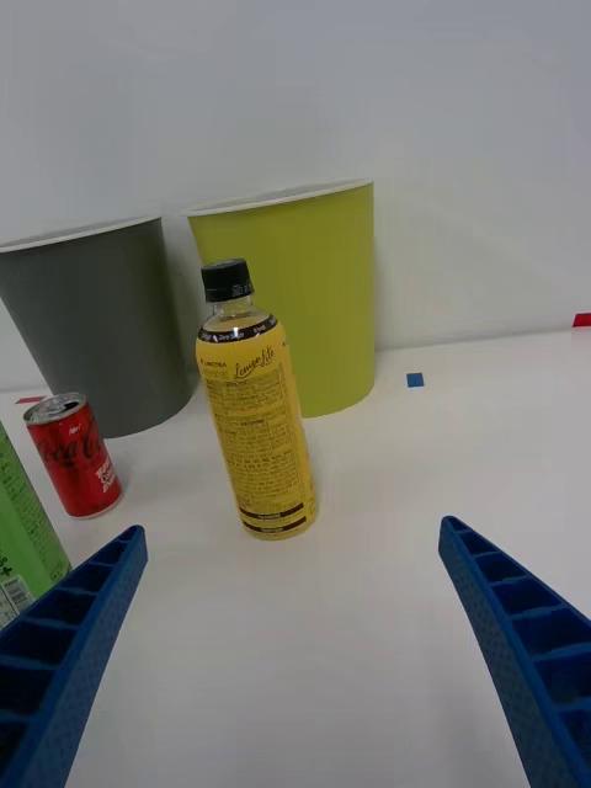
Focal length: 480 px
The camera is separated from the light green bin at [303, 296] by 472 millimetres.
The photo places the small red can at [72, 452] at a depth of 405 millimetres.
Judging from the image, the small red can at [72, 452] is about 114 millimetres long.
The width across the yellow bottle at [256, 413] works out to 62 millimetres.
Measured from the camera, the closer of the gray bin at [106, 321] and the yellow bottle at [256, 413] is the yellow bottle.
